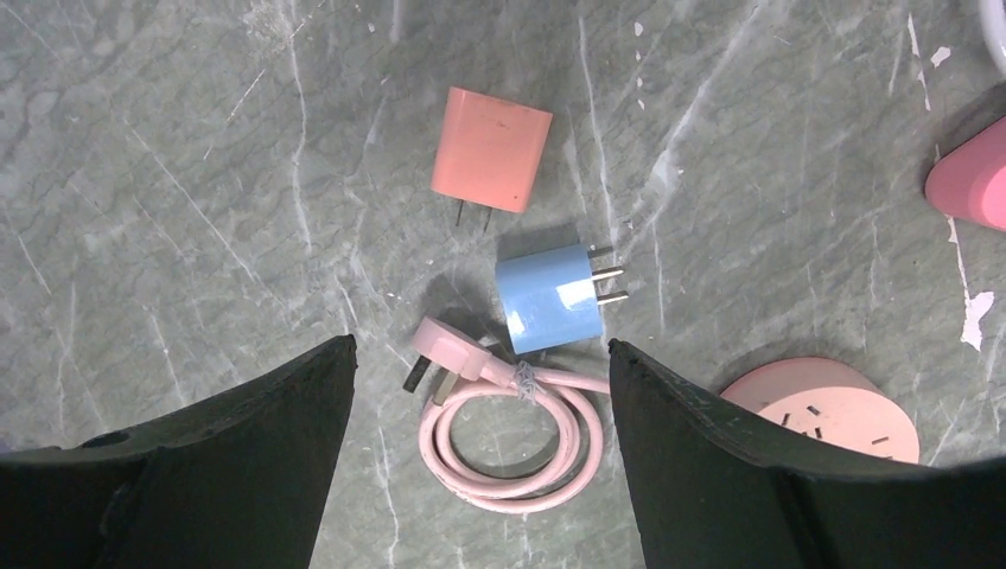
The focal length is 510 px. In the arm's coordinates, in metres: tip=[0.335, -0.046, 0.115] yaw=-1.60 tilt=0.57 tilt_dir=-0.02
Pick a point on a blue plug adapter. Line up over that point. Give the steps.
Blue plug adapter: pixel (549, 296)
Spot straight below the gripper: (492, 256)
Error right in the image ≈ 0.026 m
Error up in the image ≈ -0.010 m
Image right, in the arm's axes = (cos(yaw), sin(yaw)) = (cos(-1.60), sin(-1.60)) = (-0.029, -1.000)
Image up, in the arm's axes = (-sin(yaw), cos(yaw)) = (1.000, -0.029)
Move = error right * image right + error up * image up = 0.026 * (-0.029, -1.000) + (-0.010) * (1.000, -0.029) = (-0.011, -0.026) m
Goal = tip + move = (0.335, -0.046) + (-0.011, -0.026) = (0.324, -0.072) m
Length of the move = sqrt((-0.011)^2 + (-0.026)^2) = 0.028 m
Already lined up (within 0.02 m)? 0.028 >= 0.02, so no
